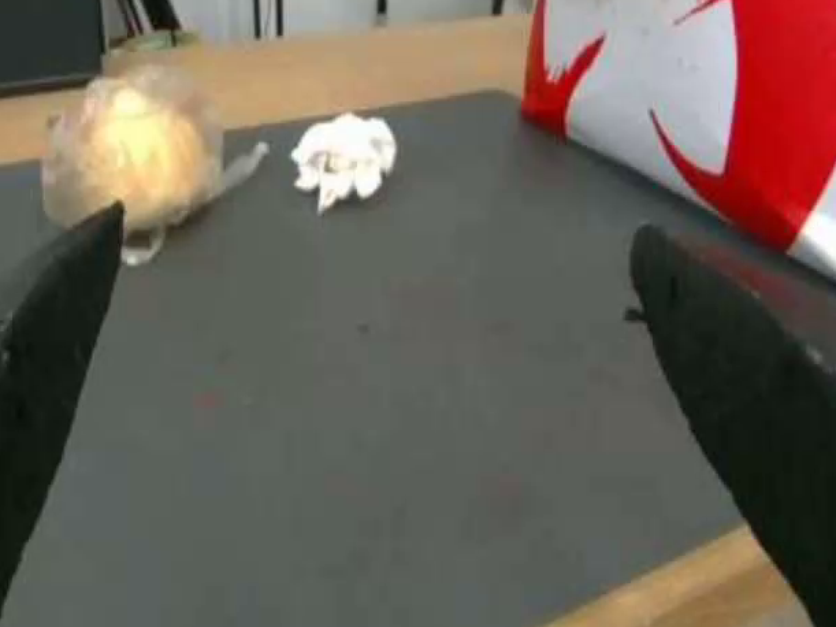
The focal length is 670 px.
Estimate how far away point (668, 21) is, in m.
0.37
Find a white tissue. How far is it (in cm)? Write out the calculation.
Position in the image: (345, 156)
Endpoints: (299, 173), (394, 144)
Size in the image = √((394 - 299)² + (173 - 144)²) = 99 px
Actual size ≈ 6.2 cm
Depth = focal length × actual size / size in the image = 670 × 6.2 / 99 = 42.0 cm
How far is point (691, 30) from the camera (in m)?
0.35
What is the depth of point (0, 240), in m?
0.37
